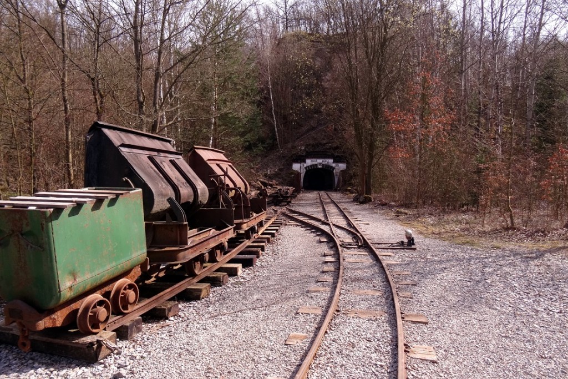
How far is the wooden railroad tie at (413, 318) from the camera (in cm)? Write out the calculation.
Opposite edges: (402, 317), (427, 319)
Physical span ≈ 33.9 cm
Apparent span = √((427 - 402)² + (319 - 317)²) = 25 px
Focal length ≈ 390 px
Depth = focal length × physical span / apparent span = 390 × 33.9 / 25 = 528.8 cm
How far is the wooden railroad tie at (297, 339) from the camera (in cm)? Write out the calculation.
Opposite edges: (284, 344), (307, 335)
Physical span ≈ 27.9 cm
Apparent span = √((307 - 284)² + (344 - 335)²) = 25 px
Depth = focal length × physical span / apparent span = 390 × 27.9 / 25 = 435.2 cm
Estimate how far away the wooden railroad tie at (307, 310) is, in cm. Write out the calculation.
Opposite edges: (297, 309), (321, 310)
Physical span ≈ 32.9 cm
Apparent span = √((321 - 297)² + (310 - 309)²) = 24 px
Depth = focal length × physical span / apparent span = 390 × 32.9 / 24 = 534.6 cm
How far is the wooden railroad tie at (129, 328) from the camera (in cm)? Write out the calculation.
Opposite edges: (116, 337), (142, 321)
Physical span ≈ 34.1 cm
Apparent span = √((142 - 116)² + (337 - 321)²) = 31 px
Depth = focal length × physical span / apparent span = 390 × 34.1 / 31 = 429.0 cm
